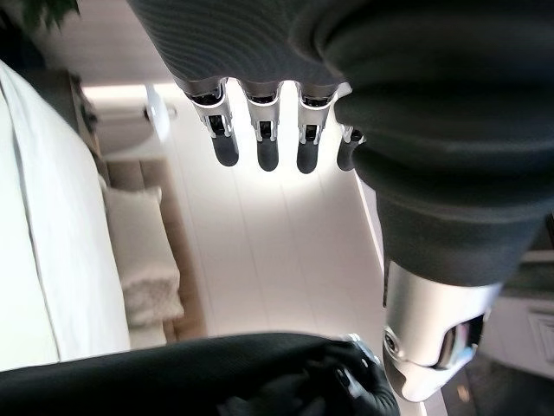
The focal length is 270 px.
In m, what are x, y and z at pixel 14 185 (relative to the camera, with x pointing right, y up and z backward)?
(-0.712, 0.101, -0.712)

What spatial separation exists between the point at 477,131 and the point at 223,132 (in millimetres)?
133

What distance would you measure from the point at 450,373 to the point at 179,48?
0.368 feet

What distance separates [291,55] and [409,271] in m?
0.062

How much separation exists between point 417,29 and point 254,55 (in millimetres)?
42

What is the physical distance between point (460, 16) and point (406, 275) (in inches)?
1.91

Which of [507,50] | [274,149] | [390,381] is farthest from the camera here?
[274,149]

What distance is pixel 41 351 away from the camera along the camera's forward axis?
0.673 meters

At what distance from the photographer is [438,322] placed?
0.202 ft

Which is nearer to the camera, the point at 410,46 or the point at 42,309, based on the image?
the point at 410,46

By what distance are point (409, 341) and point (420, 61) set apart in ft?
0.204

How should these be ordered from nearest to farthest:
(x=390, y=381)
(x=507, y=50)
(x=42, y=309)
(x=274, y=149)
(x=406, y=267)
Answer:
(x=507, y=50) < (x=406, y=267) < (x=390, y=381) < (x=274, y=149) < (x=42, y=309)

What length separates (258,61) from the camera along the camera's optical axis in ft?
0.240

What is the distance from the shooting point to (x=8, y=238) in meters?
0.644

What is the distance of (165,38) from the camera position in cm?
7.3

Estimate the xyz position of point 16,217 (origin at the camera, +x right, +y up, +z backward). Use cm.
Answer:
(-68.5, 1.5, -69.2)

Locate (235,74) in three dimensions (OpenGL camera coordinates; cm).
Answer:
(-1.4, 4.6, -8.2)

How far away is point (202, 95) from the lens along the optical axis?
0.377ft

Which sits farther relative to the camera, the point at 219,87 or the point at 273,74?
the point at 219,87

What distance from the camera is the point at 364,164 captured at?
66 mm

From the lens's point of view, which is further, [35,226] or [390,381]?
[35,226]

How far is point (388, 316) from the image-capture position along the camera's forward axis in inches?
2.87

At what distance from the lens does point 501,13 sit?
3.7 cm
